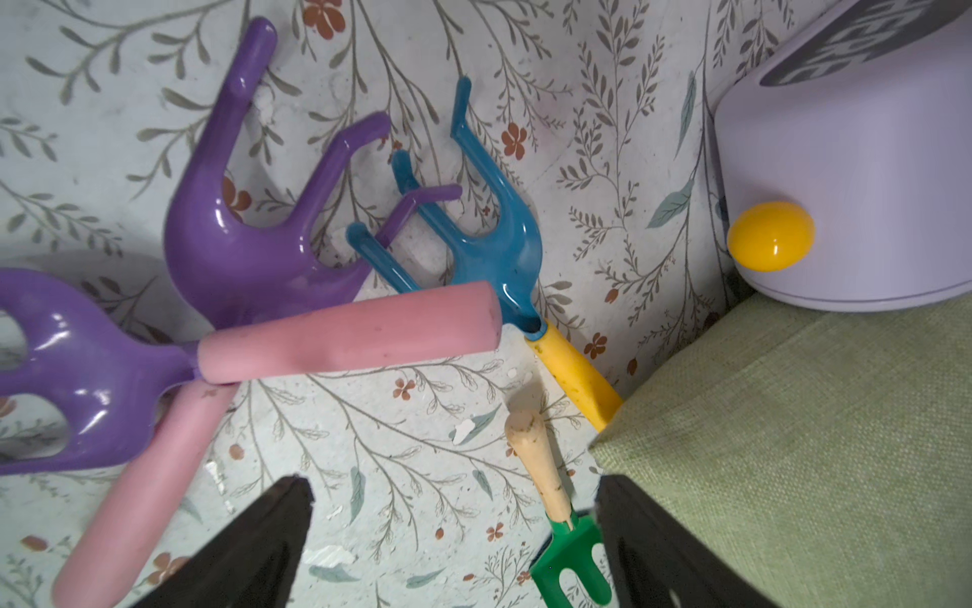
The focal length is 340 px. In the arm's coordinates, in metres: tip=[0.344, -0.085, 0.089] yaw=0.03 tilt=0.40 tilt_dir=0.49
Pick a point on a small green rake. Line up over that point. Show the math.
Small green rake: pixel (547, 472)
Going straight down, the gripper lands at: (404, 363)
Error right in the image ≈ 0.072 m
Error up in the image ≈ -0.066 m
Image right, in the arm's axes = (cos(yaw), sin(yaw)) = (cos(0.03), sin(0.03)) = (1.000, 0.030)
Image up, in the arm's axes = (-sin(yaw), cos(yaw)) = (-0.030, 1.000)
Move = error right × image right + error up × image up = 0.072 × (1.000, 0.030) + (-0.066) × (-0.030, 1.000) = (0.074, -0.064) m
Goal = tip + move = (0.344, -0.085) + (0.074, -0.064) = (0.418, -0.149) m
Length of the move = √(0.074² + (-0.064)²) = 0.098 m
Lined up before moving (within 0.02 m)? 0.098 ≥ 0.02, so no
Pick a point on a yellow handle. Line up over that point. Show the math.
Yellow handle: pixel (575, 375)
Going straight down, the gripper lands at: (404, 363)
Error right in the image ≈ 0.089 m
Error up in the image ≈ -0.015 m
Image right, in the arm's axes = (cos(yaw), sin(yaw)) = (cos(0.03), sin(0.03)) = (1.000, 0.030)
Image up, in the arm's axes = (-sin(yaw), cos(yaw)) = (-0.030, 1.000)
Move = error right × image right + error up × image up = 0.089 × (1.000, 0.030) + (-0.015) × (-0.030, 1.000) = (0.089, -0.012) m
Goal = tip + move = (0.344, -0.085) + (0.089, -0.012) = (0.433, -0.097) m
Length of the move = √(0.089² + (-0.012)²) = 0.090 m
Lined up before moving (within 0.02 m)? 0.090 ≥ 0.02, so no
